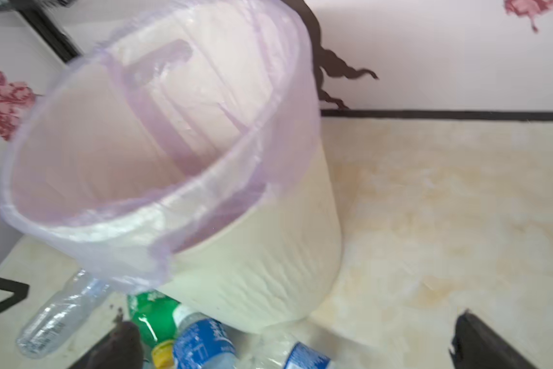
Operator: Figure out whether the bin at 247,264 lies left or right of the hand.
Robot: left
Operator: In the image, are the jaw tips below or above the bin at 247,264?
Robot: below
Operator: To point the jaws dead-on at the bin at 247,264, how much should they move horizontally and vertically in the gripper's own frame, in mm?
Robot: 38 left / 116 down
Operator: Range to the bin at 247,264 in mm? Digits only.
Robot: 272
